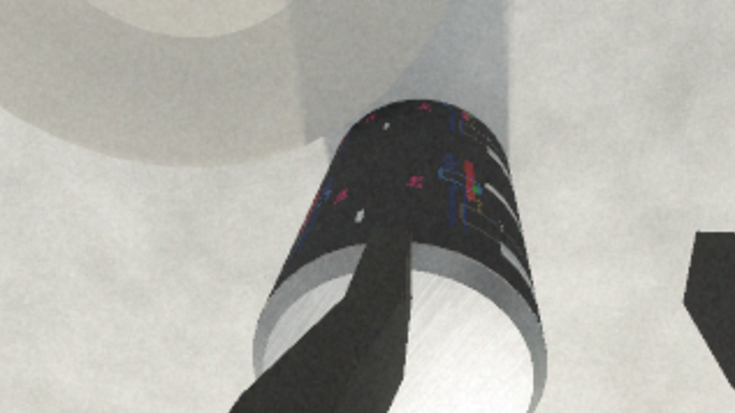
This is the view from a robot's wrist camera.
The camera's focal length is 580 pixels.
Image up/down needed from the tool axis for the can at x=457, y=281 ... down
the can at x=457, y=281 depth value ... 5.1 inches
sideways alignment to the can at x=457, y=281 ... left 0.7 inches
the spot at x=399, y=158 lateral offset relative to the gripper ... left 1.4 inches
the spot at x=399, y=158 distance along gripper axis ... 2.3 inches
